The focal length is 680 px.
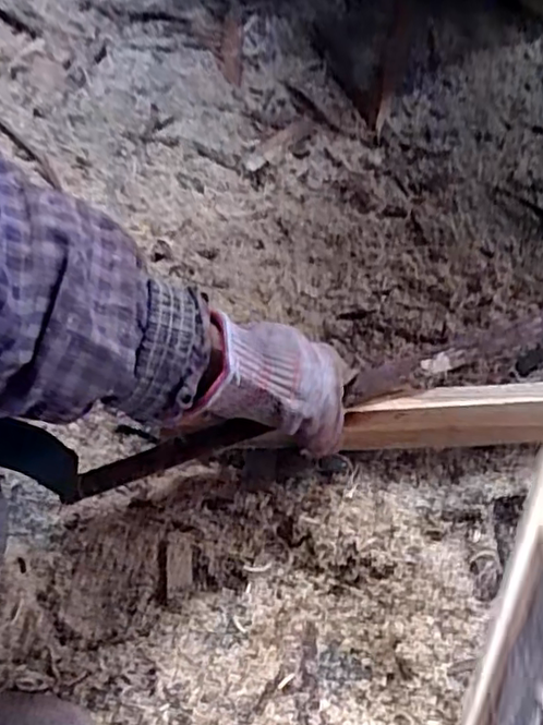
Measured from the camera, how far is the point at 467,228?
1.926 feet

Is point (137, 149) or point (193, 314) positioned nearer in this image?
point (193, 314)

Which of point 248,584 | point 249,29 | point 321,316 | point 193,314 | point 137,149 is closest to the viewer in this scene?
point 193,314

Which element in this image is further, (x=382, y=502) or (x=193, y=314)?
(x=382, y=502)

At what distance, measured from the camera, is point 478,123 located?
66.1 cm

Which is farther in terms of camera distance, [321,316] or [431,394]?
[321,316]

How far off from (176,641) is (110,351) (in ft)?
0.633

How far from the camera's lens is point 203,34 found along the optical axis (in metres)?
0.740

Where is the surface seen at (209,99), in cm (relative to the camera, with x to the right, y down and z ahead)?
(-5.4, -23.2, 69.2)

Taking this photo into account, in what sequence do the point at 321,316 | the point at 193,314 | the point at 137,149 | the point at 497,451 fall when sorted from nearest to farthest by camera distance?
the point at 193,314
the point at 497,451
the point at 321,316
the point at 137,149

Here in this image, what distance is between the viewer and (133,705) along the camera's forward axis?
1.260 ft

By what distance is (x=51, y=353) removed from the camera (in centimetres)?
31.7

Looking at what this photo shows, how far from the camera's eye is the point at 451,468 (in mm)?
462

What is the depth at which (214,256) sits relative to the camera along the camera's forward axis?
576mm

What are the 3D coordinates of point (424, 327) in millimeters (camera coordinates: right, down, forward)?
(118, -24, 533)

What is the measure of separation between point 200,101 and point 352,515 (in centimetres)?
43.5

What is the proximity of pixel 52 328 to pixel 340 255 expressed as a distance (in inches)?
12.21

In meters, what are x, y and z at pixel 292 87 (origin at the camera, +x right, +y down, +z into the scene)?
(0.022, -0.244, 0.692)

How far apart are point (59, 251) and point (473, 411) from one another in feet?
0.867

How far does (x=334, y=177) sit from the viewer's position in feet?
2.058

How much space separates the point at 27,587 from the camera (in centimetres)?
44.6

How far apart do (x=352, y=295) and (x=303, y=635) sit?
27.0 cm

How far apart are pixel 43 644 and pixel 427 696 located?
0.801ft
